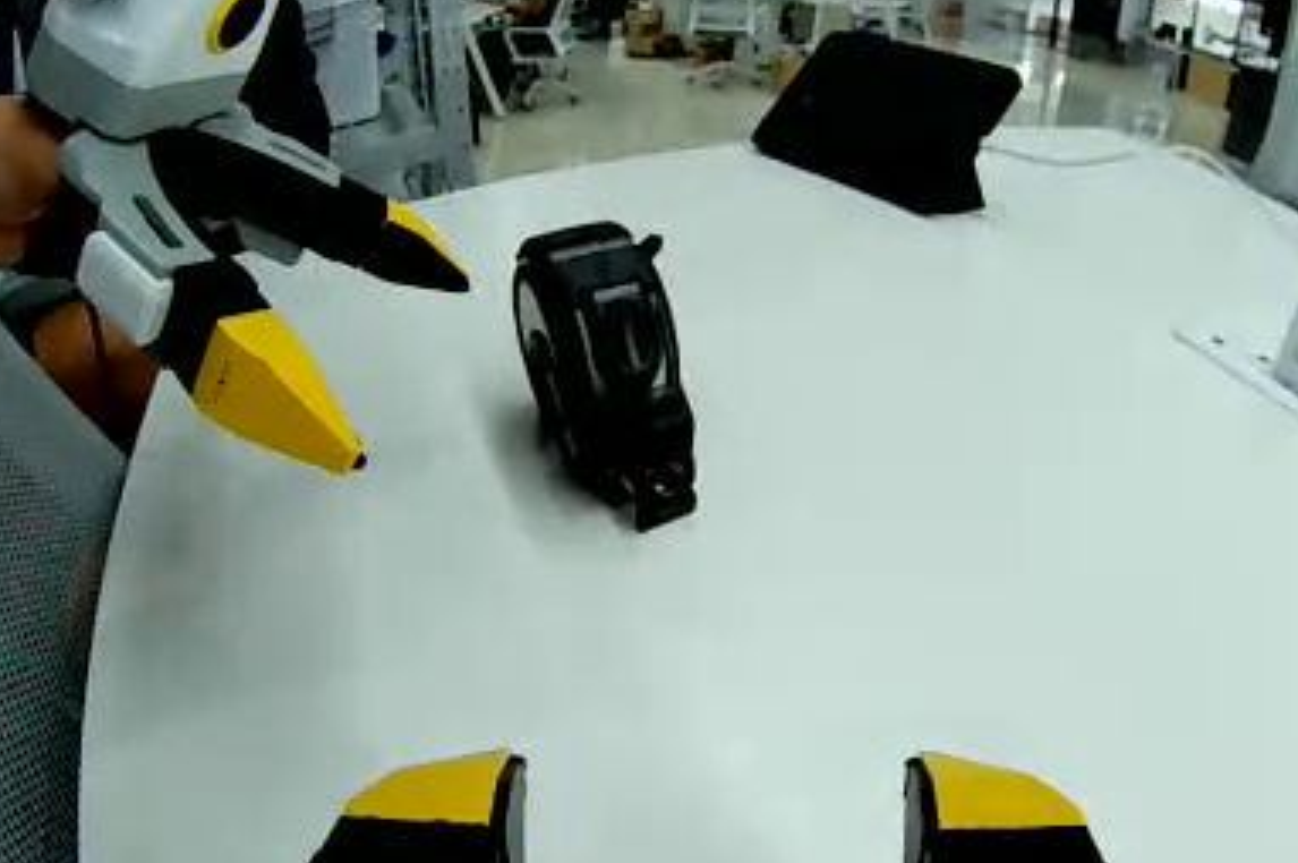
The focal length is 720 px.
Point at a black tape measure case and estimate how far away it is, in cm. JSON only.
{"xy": [596, 331], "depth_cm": 23.5}
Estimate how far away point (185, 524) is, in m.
0.24
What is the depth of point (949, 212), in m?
0.54
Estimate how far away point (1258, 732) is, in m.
0.17
